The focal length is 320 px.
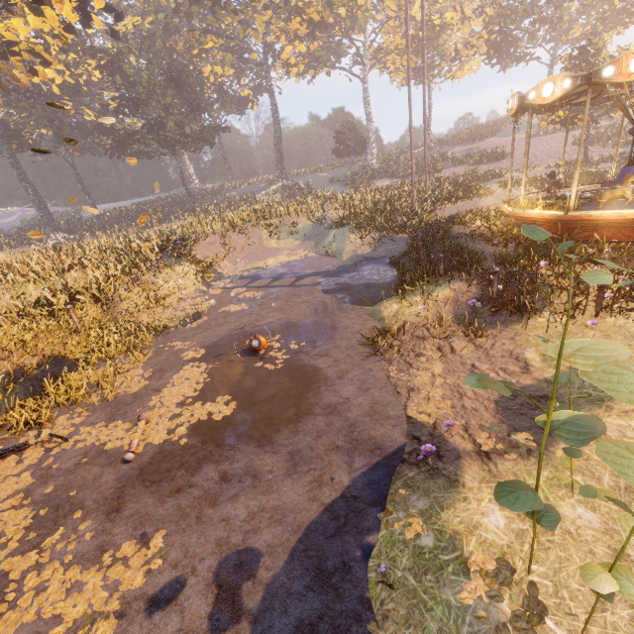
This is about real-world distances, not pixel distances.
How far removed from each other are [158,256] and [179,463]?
1354 cm

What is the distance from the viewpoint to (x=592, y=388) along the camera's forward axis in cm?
482

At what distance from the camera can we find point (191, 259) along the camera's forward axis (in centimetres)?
1603

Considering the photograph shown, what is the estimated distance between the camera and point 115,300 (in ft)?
41.3

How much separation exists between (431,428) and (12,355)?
1051cm

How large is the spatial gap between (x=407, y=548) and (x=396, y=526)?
266 millimetres

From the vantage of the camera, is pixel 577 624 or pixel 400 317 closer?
pixel 577 624

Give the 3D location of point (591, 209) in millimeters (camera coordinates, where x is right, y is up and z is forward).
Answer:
(8794, 3438, 10141)

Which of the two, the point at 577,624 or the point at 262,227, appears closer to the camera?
the point at 577,624

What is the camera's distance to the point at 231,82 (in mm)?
53594

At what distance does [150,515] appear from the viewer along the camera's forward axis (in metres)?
4.52

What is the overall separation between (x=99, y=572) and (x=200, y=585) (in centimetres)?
139

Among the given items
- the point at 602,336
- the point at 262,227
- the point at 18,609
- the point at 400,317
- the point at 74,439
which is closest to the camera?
the point at 18,609

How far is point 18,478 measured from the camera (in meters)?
5.57

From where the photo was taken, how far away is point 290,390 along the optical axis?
6.72 meters

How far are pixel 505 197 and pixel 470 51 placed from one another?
1363 inches

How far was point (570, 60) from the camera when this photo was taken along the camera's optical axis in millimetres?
21219

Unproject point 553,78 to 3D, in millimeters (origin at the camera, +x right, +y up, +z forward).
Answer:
(6807, 6864, 9133)

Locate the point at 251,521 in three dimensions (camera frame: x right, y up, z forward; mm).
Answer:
(-873, -2712, 4203)

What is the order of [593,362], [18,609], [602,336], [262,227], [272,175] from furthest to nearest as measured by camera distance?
[272,175]
[262,227]
[602,336]
[18,609]
[593,362]

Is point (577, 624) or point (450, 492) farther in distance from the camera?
point (450, 492)

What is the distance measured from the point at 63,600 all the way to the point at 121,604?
29.9 inches

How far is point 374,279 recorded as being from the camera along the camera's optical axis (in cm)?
1259
